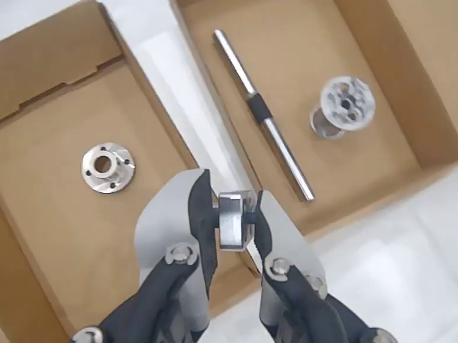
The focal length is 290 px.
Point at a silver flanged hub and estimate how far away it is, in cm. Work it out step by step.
Position in the image: (107, 169)
Edge pixels: (85, 181), (130, 154)
Size in pixels = √((130 - 85)² + (181 - 154)²) = 52 px
Real size ≈ 5.5 cm
Distance from the camera = focal length × real size / size in pixels = 290 × 5.5 / 52 = 30.7 cm
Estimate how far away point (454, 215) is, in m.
0.335
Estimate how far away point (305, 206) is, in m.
0.325
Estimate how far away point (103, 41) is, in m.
0.289
